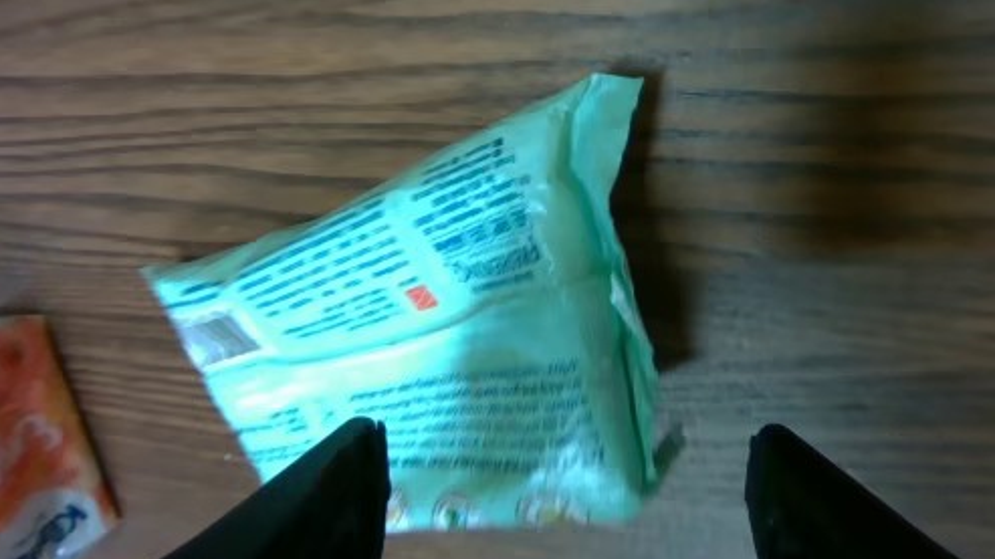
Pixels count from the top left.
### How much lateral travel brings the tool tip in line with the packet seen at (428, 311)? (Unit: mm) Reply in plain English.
In the left-right direction, the packet seen at (428, 311) is displaced from the claw by 27 millimetres to the left.

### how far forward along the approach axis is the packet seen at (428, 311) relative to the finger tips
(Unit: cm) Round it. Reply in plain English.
Along the tool axis, the packet seen at (428, 311) sits beyond the tool tip by 3 centimetres.

